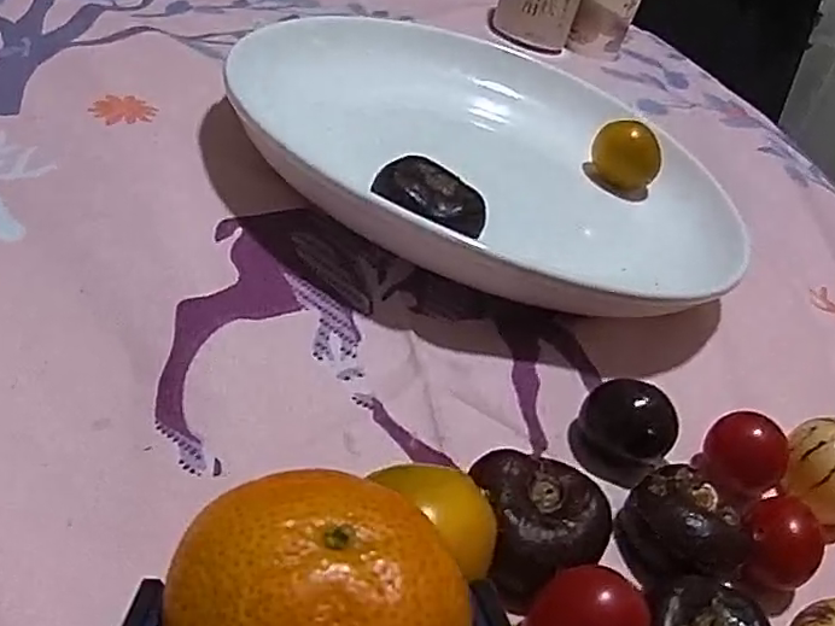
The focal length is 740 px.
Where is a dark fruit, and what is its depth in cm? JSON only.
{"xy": [421, 186], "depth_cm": 26.0}
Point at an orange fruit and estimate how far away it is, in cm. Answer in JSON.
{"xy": [314, 604], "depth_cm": 9.6}
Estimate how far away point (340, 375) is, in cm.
23.2
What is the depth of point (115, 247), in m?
0.251
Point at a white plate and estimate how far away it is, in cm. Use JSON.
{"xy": [334, 98], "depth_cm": 35.3}
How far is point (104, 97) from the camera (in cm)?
32.9
